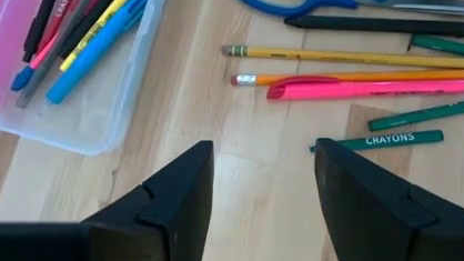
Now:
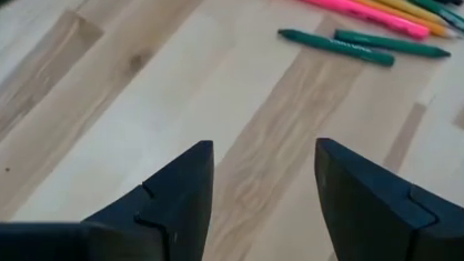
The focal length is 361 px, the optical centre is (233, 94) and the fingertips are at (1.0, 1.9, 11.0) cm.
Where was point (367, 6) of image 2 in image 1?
[390, 80]
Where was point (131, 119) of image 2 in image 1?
out of view
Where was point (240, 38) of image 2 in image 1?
[275, 168]
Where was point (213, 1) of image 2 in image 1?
[232, 136]
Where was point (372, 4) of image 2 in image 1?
[394, 77]
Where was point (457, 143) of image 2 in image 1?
out of view
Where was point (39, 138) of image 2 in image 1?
out of view
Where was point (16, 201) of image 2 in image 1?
out of view
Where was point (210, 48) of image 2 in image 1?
[251, 191]
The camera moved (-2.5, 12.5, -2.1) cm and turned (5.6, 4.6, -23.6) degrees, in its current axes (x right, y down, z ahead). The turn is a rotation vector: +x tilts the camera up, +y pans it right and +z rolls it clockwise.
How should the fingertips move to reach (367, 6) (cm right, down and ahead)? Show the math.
In image 1: (390, 80)
Lens distortion: small
With the camera's turn undone = (390, 80) rotated by (-5.6, -4.6, 23.6) degrees = (344, 171)
Disparity in y = 171 - 6 = 165 px
Pixels from centre = 171 - 94 = 77 px
Depth = (focal length · move down - pixels from centre · move ahead) / disparity = (361 · 12.5 - 77 · (-2.1)) / 165 = (4512.5 - (-161.7)) / 165 = 4674.2 / 165 = 28.3 cm
Right of the camera = (x - centre x) · depth / focal length = (367 - 233) · 28.3 / 361 = 10.5 cm
Down from the camera = (y - centre y) · depth / focal length = (6 - 94) · 28.3 / 361 = -6.9 cm
Offset = (right, down, depth) - fingertips = (10.5, -6.9, 28.3) - (1.0, 1.9, 11.0) = (9.5, -8.8, 17.3) cm
If I closed now, would that point be between the fingertips? no
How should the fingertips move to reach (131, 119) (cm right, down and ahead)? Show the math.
In image 1: out of view, so can't triangulate
Depth ≈ 25.3 cm
Right of the camera = (x - centre x) · depth / focal length = (131 - 233) · 25.3 / 361 = -7.1 cm
Down from the camera = (y - centre y) · depth / focal length = (119 - 94) · 25.3 / 361 = 1.8 cm
Offset = (right, down, depth) - fingertips = (-7.1, 1.8, 25.3) - (1.0, 1.9, 11.0) = (-8.1, -0.1, 14.3) cm
If I closed now, would that point be between the fingertips? no
